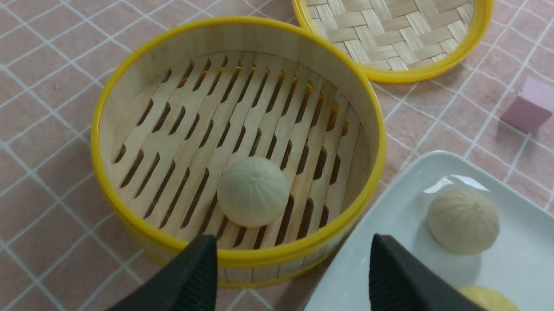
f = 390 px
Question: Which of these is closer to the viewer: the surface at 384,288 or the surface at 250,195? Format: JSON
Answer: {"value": "surface at 384,288"}

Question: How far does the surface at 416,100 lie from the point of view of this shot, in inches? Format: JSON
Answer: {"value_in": 16.1}

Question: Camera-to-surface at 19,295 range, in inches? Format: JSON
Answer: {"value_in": 10.8}

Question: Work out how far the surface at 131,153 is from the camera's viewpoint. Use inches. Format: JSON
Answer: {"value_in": 12.2}

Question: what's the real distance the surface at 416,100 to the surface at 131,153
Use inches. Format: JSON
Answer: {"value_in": 11.2}

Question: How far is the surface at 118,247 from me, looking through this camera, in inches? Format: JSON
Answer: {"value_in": 11.7}

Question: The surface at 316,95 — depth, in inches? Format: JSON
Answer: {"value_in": 14.3}

